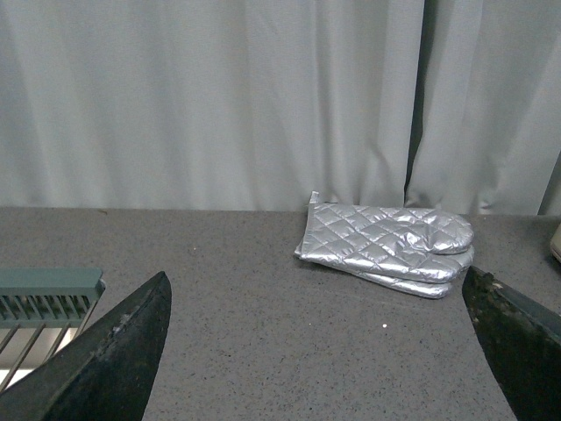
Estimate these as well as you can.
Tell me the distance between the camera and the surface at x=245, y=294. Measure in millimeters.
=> 469 mm
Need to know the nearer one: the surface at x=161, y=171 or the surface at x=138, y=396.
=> The surface at x=138, y=396
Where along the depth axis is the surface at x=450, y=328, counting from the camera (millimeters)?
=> 427 mm
